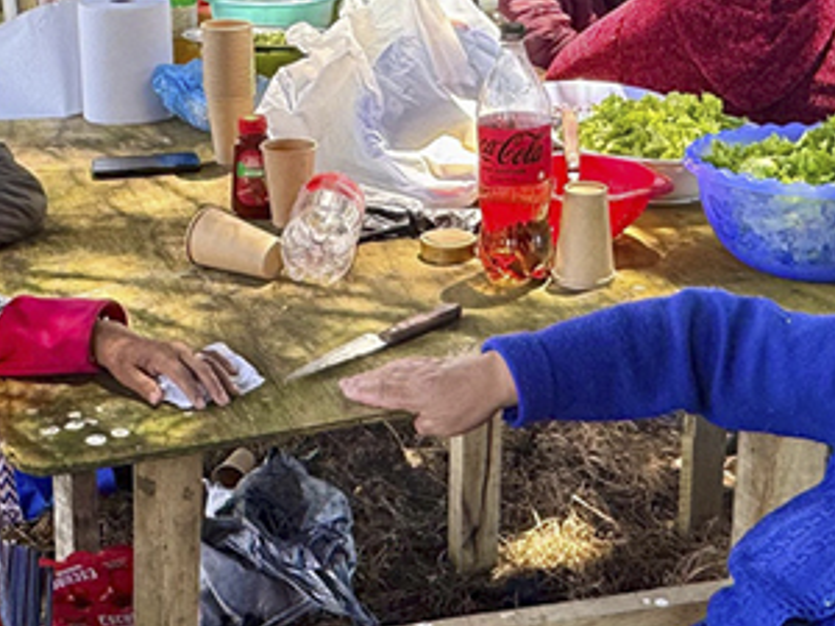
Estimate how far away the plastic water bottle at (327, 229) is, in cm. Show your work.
Opposite edges: (324, 172), (324, 287)
True size ~ 19.3 cm
Size in pixels = 287 - 172 = 115 px
Focal length ~ 1460 px
Depth = focal length * true size / size in pixels = 1460 * 19.3 / 115 = 245.0 cm
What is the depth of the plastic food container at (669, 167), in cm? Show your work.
Opposite edges: (549, 81), (693, 203)
True size ~ 41.5 cm
Size in pixels = sqrt((693 - 549)**2 + (203 - 81)**2) = 189 px
Depth = focal length * true size / size in pixels = 1460 * 41.5 / 189 = 320.6 cm
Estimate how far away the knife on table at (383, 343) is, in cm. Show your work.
Opposite edges: (288, 378), (463, 307)
True size ~ 28.6 cm
Size in pixels = sqrt((463 - 288)**2 + (378 - 307)**2) = 189 px
Depth = focal length * true size / size in pixels = 1460 * 28.6 / 189 = 220.9 cm
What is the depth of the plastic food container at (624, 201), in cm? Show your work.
Opposite edges: (553, 187), (670, 187)
True size ~ 22.1 cm
Size in pixels = 670 - 553 = 117 px
Depth = focal length * true size / size in pixels = 1460 * 22.1 / 117 = 275.8 cm
